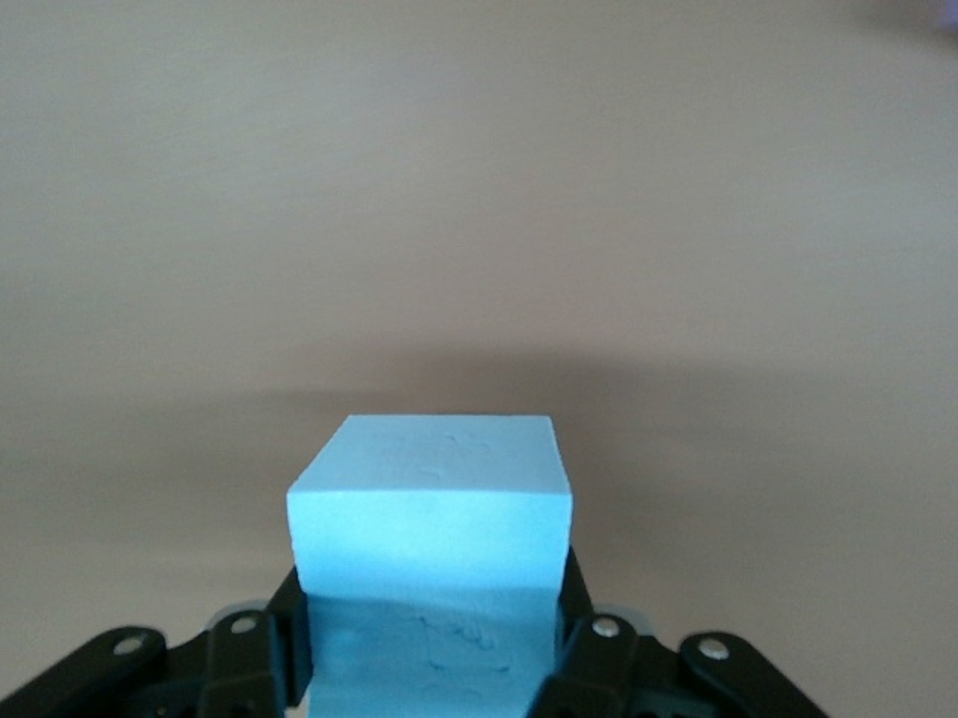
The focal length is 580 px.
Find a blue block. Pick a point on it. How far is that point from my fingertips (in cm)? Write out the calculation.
Where the fingertips would meet: pixel (444, 572), depth ≈ 16.4 cm
Blue block: pixel (430, 522), depth ≈ 11.9 cm
Forward = object depth - fingertip depth = 11.9 - 16.4 = -4.5 cm
Right of the fingertips ≈ 0.0 cm
Down from the fingertips ≈ -2.7 cm
Distance = √(forward² + right² + down²) = √((-4.5)² + 0.0² + (-2.7)²) = 5.2 cm
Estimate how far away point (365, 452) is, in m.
0.140
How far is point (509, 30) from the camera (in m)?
0.218
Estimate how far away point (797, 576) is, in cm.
26.8
